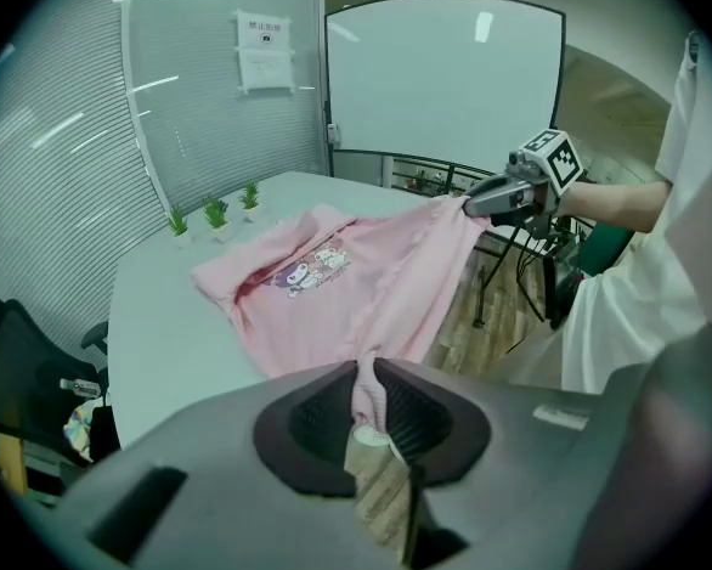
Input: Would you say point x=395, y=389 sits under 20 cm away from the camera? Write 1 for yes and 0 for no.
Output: 1
